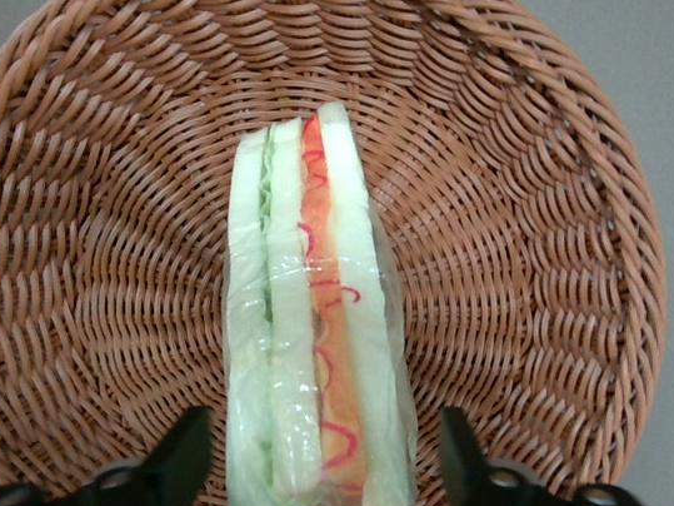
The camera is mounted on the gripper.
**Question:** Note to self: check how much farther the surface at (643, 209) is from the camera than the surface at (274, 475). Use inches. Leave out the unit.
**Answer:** 1.9

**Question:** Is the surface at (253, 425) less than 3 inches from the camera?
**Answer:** nope

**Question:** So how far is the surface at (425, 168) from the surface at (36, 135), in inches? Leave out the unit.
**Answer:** 6.4

